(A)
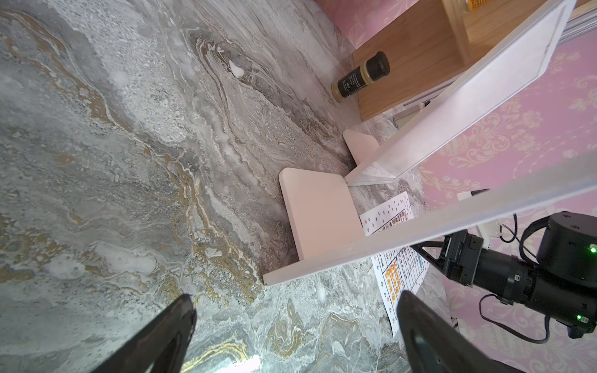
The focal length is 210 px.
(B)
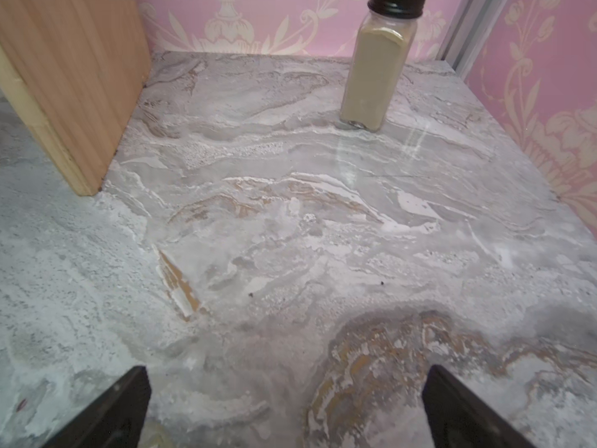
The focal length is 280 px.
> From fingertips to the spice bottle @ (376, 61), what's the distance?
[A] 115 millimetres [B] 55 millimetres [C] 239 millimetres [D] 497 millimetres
[C]
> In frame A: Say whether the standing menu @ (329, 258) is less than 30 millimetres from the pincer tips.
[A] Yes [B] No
[B]
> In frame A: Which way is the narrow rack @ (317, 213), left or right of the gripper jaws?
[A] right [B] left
[A]
